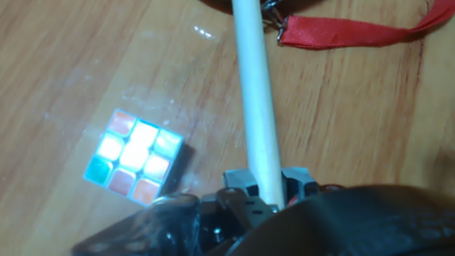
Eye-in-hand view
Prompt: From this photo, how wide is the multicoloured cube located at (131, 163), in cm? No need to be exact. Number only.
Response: 5

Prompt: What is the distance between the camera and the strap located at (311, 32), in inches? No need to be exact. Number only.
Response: 15

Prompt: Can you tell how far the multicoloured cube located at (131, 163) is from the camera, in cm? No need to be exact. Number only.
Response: 31

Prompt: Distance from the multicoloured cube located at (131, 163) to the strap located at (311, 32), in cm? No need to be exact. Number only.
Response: 19

